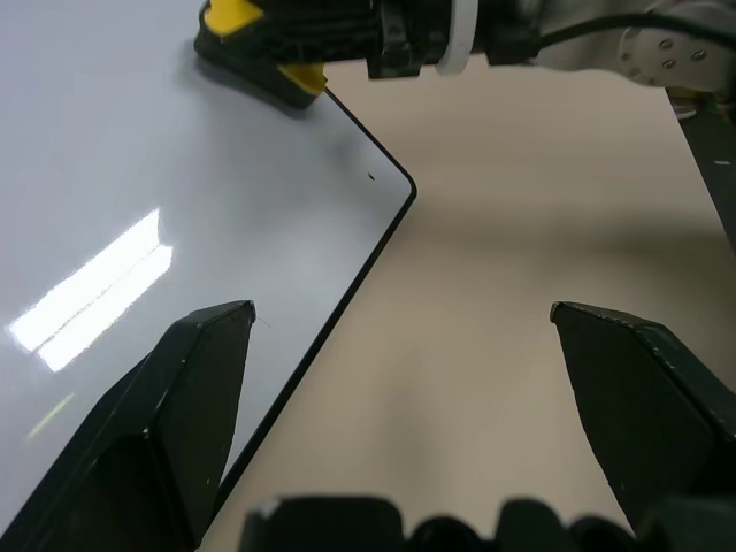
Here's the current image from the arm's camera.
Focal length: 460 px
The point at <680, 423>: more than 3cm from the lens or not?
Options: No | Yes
Yes
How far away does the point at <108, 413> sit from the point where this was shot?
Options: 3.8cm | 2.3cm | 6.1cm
6.1cm
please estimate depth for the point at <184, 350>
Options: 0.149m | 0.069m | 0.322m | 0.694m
0.069m
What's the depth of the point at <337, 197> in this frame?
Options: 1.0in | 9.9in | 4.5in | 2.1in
9.9in
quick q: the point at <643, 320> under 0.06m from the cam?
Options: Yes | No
No
